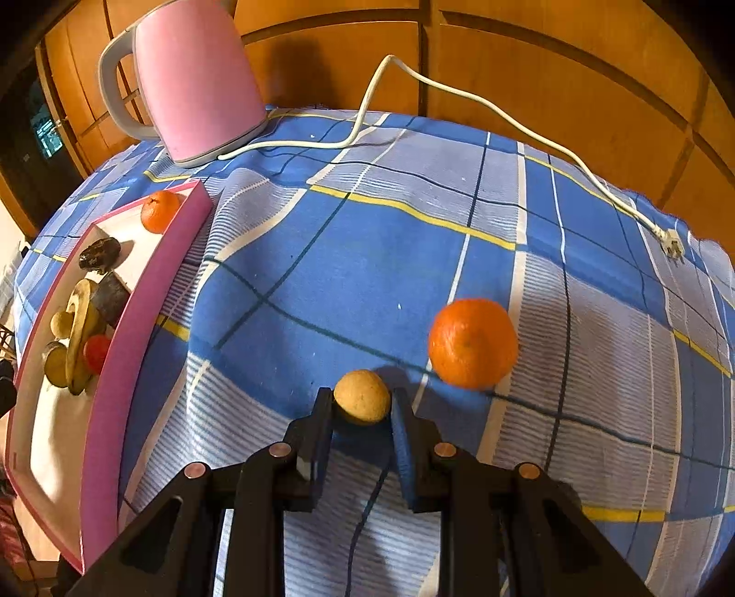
1. Depth to the blue checked tablecloth at pixel column 367, row 256, please.
0.171 m
2. depth of the small tan round fruit at pixel column 361, row 396
0.108 m
3. Compute the depth of pixel column 192, row 199 in camera coordinates.
0.177 m
4. Looking at this photo, what's the depth of pixel column 436, row 303?
0.154 m
5. Can you measure the blue checked tablecloth at pixel column 367, row 256 to the small tan round fruit at pixel column 361, row 396?
0.093 m
